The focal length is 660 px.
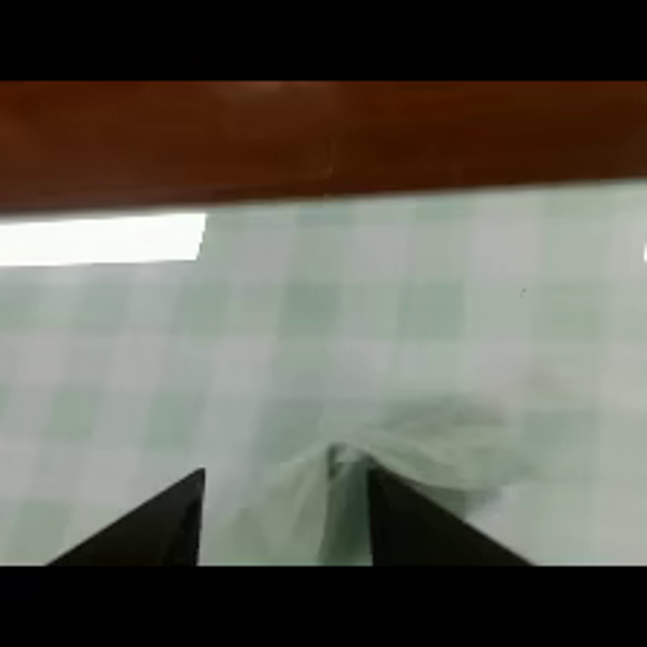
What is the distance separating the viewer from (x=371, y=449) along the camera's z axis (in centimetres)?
38.8

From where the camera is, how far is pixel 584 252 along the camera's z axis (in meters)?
0.398

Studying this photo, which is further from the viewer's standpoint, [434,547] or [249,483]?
[249,483]

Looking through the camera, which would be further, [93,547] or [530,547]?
[530,547]

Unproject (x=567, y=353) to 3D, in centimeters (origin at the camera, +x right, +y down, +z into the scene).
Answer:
(16.4, -0.3, 37.9)

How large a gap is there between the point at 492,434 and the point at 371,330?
9.7 centimetres

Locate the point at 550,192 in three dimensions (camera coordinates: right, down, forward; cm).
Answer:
(17.2, -10.7, 42.3)

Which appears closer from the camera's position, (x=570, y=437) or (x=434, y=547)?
(x=434, y=547)

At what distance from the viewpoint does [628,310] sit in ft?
1.238

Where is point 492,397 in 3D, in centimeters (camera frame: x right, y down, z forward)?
(12.2, 2.2, 38.1)

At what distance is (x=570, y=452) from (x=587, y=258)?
119mm

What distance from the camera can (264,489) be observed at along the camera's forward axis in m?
0.396

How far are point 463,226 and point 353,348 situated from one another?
10.9cm

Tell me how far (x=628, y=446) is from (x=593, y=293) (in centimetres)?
9.2

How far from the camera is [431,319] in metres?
0.406

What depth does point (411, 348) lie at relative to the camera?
15.87 inches

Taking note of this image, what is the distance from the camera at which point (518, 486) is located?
0.359m

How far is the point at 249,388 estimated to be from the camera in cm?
42.5

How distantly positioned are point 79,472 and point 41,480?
0.089 ft

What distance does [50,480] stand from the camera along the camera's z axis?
17.30 inches

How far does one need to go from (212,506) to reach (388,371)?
135 mm
